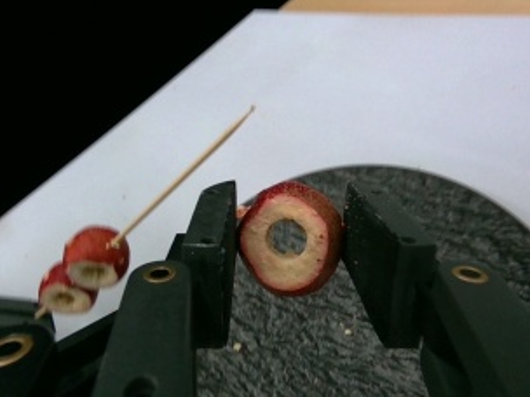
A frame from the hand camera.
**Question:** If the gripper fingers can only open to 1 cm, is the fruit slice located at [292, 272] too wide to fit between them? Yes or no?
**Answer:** Yes.

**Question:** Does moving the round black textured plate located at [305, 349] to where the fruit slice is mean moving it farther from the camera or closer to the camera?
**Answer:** Closer.

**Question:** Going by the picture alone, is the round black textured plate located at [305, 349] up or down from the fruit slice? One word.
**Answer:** Down.

